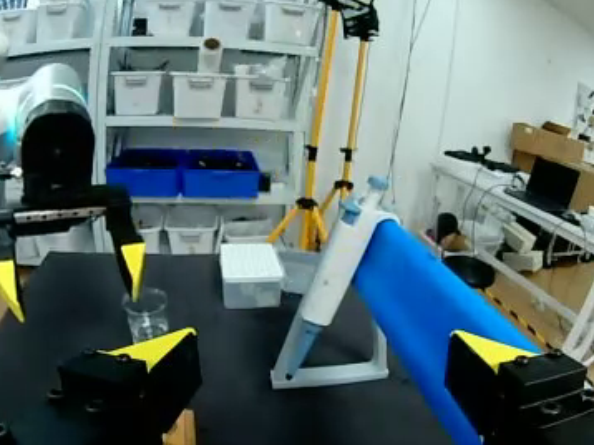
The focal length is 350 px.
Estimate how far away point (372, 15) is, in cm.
172.3
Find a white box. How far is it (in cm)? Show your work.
Pixel: (249, 268)
Edge pixels: (223, 276), (282, 276)
Size in pixels = 282 - 223 = 59 px
True size ≈ 10.2 cm
Depth = focal length · true size / size in pixels = 350 · 10.2 / 59 = 60.5 cm
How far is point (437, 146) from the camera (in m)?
2.796
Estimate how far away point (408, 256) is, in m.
0.252
